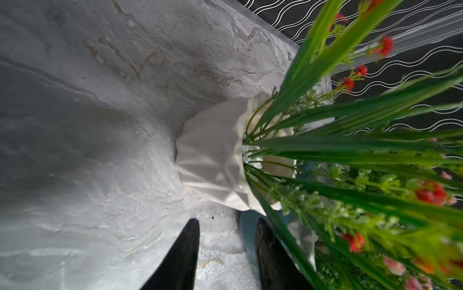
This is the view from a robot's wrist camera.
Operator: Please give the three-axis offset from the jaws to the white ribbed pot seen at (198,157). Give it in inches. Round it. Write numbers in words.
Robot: One inch left; one inch up; two inches forward.
